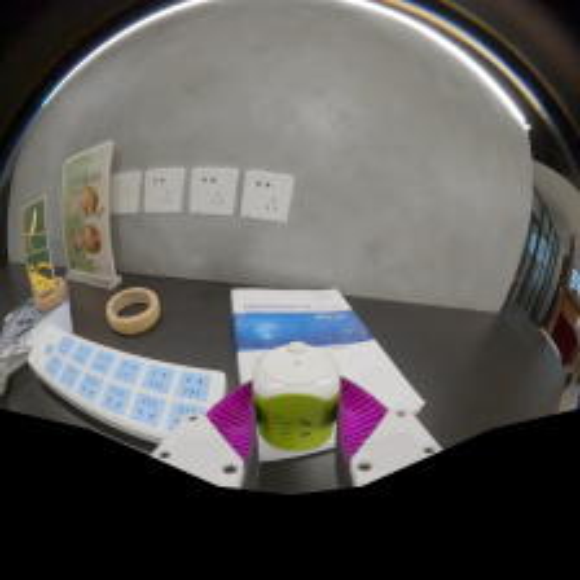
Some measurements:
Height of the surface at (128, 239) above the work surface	3 inches.
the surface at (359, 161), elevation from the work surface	11 inches.
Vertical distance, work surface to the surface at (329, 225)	6 inches.
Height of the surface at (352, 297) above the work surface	0 inches.
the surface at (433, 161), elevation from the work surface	14 inches.
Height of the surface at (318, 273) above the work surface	2 inches.
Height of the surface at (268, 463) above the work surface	0 inches.
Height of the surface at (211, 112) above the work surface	14 inches.
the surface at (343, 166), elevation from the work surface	11 inches.
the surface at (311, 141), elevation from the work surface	12 inches.
